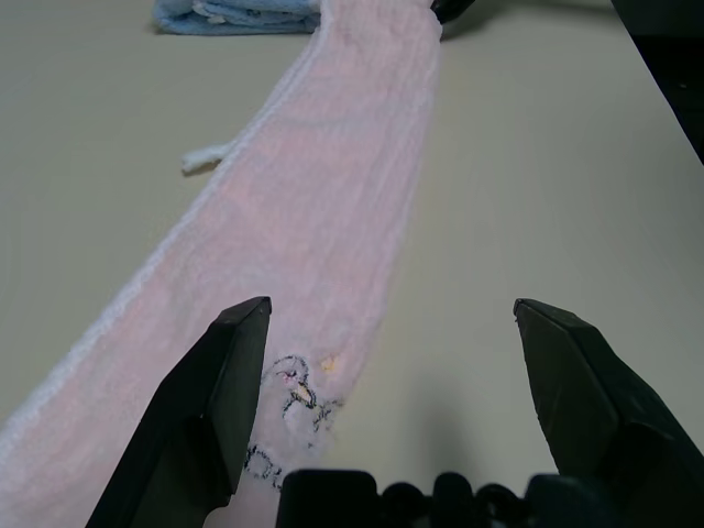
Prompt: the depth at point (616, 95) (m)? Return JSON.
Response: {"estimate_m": 0.32}

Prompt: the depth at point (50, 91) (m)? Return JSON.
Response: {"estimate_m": 0.35}

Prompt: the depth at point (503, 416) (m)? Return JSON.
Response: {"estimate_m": 0.18}

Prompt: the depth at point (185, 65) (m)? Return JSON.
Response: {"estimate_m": 0.37}

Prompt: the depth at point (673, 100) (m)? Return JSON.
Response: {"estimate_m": 0.32}

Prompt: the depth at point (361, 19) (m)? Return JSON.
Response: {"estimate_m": 0.37}

